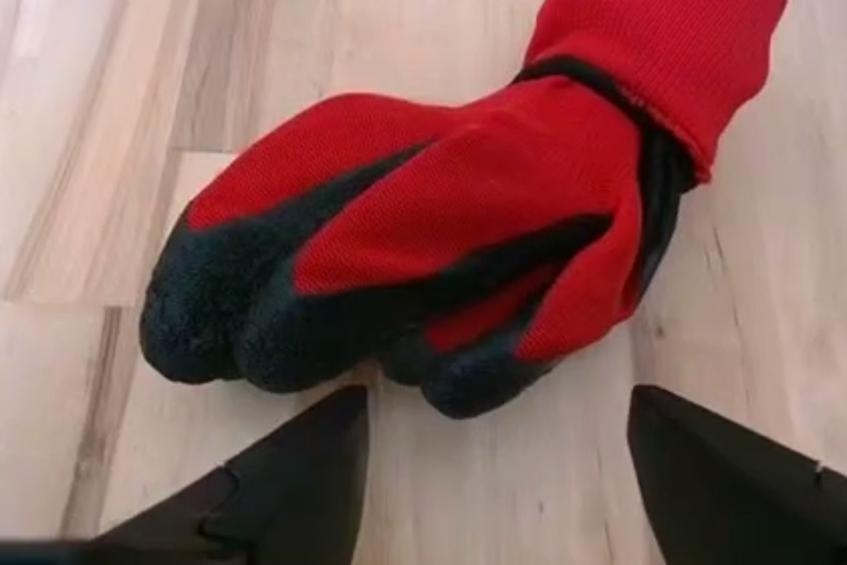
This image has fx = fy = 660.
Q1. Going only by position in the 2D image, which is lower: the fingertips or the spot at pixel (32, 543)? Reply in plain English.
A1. The spot at pixel (32, 543) is lower in the 2D image.

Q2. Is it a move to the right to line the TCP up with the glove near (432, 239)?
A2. No

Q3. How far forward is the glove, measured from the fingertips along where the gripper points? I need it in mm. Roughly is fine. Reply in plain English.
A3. Counting only the direction the gripper points, the glove is ahead of the jaw tips by 25 millimeters.

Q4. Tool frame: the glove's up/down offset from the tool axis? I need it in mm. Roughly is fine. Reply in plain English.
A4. From the hand camera's perspective, the glove is offset from the gripper centerline by 25 millimeters up.

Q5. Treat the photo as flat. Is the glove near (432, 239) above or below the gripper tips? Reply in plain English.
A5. The glove near (432, 239) appears above the gripper tips in the photo.

